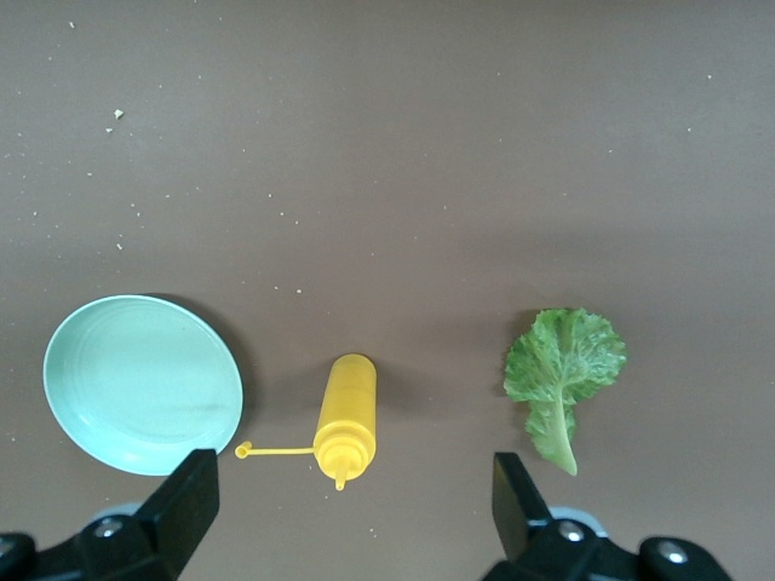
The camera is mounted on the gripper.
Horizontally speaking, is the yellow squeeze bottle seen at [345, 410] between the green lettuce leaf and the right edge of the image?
no

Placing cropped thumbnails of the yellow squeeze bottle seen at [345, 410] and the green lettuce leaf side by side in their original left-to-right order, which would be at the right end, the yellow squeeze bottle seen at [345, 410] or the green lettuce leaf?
the green lettuce leaf

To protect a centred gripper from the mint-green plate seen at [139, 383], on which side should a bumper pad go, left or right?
left

